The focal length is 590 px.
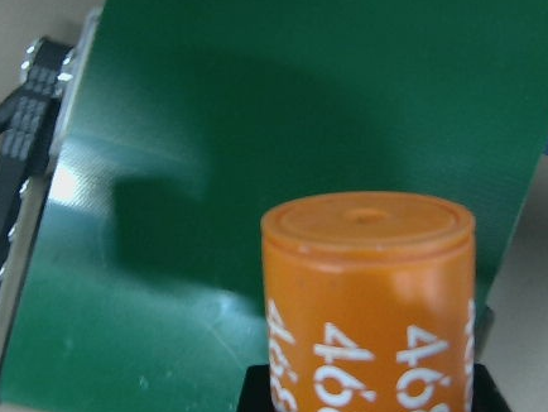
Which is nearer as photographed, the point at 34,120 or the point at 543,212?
the point at 34,120

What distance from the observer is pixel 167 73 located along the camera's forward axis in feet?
0.569

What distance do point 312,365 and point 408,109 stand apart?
0.303 ft

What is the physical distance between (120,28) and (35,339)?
3.83 inches

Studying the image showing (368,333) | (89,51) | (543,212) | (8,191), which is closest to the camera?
(368,333)

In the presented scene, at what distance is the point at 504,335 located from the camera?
0.274 meters

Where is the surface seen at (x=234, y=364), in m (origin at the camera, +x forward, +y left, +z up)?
(0.189, 0.012, -0.050)

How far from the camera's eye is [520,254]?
10.51 inches

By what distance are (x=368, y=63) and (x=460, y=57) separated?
29 mm

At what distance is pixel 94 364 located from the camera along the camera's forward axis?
0.188m

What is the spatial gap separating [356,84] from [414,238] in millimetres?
77

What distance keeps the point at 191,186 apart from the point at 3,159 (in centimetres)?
7.1

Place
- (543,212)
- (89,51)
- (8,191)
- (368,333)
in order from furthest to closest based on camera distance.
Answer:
(543,212) > (8,191) > (89,51) > (368,333)

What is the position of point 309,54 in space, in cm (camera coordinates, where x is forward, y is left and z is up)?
(17.3, -1.1, 4.5)

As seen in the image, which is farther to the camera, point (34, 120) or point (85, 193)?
point (34, 120)

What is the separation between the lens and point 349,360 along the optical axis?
0.367 feet

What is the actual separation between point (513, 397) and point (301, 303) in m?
0.212

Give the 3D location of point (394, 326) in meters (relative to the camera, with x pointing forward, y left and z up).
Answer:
(0.110, -0.023, -0.023)

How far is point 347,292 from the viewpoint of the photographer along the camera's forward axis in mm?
109

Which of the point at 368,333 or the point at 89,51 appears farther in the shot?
the point at 89,51

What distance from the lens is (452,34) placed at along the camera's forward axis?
17.3 centimetres

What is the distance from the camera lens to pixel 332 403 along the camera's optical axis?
11.5 centimetres

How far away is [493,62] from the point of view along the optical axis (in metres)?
0.175
